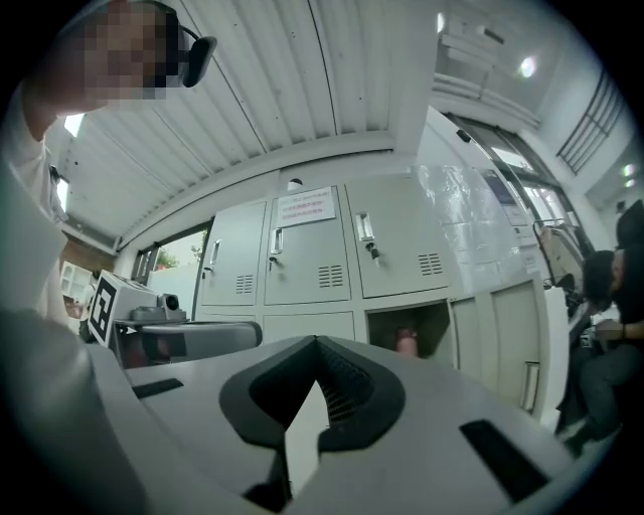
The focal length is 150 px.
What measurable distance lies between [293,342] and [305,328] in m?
0.32

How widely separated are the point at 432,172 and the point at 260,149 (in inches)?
58.62

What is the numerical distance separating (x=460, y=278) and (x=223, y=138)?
1921mm

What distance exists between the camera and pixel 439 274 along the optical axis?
0.36 metres

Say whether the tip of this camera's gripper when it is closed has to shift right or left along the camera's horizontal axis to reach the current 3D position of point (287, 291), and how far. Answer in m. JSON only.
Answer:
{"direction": "left", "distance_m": 0.084}

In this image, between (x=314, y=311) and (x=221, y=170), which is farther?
(x=221, y=170)

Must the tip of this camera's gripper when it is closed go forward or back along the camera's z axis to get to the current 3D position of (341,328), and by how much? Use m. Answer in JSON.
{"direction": "forward", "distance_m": 0.264}

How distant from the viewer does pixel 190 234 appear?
184.0 cm

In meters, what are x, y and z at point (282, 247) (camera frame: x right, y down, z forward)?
(-0.119, -0.050, 0.490)

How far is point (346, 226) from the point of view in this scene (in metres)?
0.47

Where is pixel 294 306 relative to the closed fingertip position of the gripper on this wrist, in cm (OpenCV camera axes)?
(-6.1, 6.9, 31.1)

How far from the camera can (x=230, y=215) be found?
0.61m

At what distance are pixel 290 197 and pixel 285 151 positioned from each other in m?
1.07

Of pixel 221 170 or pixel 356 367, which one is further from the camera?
pixel 221 170

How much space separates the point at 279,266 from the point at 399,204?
1.457 ft

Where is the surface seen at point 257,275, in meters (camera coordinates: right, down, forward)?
(-0.200, 0.039, 0.477)

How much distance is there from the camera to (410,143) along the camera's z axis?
3.265 feet

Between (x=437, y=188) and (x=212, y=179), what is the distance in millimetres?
1999

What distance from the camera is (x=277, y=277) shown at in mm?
459

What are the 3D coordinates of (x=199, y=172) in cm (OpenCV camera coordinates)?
(-137.2, -105.0, 134.0)

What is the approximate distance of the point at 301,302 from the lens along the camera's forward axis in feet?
1.37

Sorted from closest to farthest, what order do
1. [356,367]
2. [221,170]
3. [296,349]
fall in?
[356,367], [296,349], [221,170]

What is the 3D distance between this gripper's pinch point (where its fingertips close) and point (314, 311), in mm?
305

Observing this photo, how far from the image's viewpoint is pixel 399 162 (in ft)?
3.56

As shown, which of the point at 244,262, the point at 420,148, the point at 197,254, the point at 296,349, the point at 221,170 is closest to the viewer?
the point at 296,349

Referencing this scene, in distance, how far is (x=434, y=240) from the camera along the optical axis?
391 millimetres
